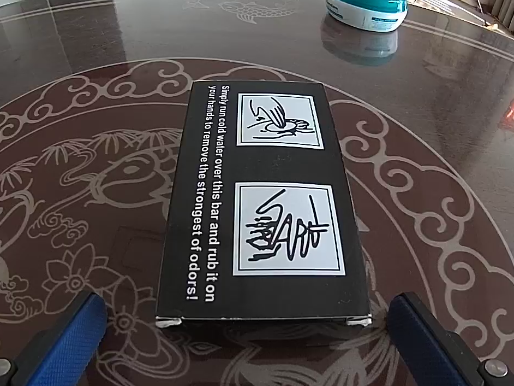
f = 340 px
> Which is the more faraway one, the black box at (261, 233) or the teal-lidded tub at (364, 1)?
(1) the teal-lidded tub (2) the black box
1
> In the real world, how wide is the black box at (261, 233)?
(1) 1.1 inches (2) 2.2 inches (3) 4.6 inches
2
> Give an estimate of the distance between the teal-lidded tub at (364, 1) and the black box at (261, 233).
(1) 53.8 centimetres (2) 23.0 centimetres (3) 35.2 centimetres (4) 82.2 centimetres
2
